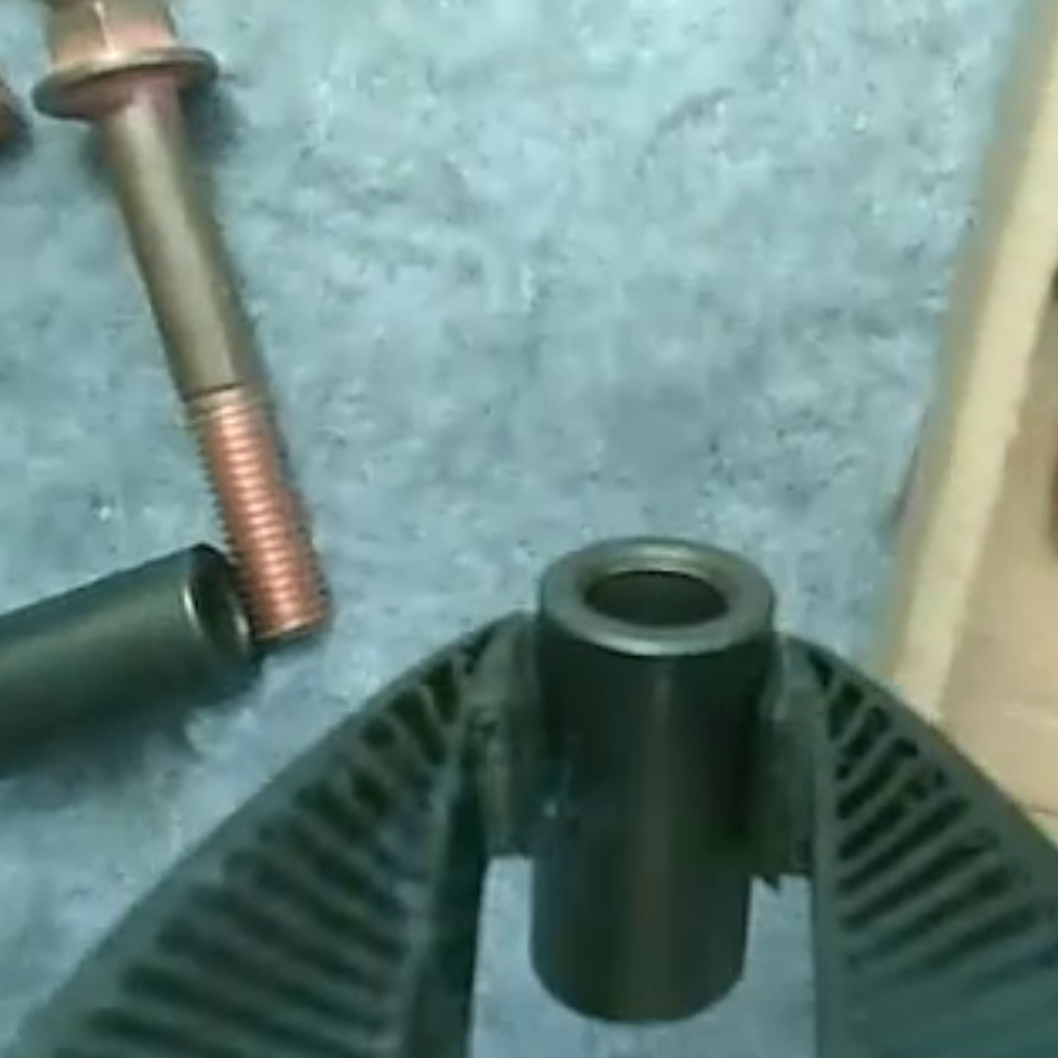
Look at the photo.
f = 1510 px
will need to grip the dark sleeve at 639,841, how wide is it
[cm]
approx. 1.8cm
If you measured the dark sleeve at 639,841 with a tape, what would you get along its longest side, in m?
approx. 0.038m
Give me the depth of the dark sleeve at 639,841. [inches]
approx. 4.4in
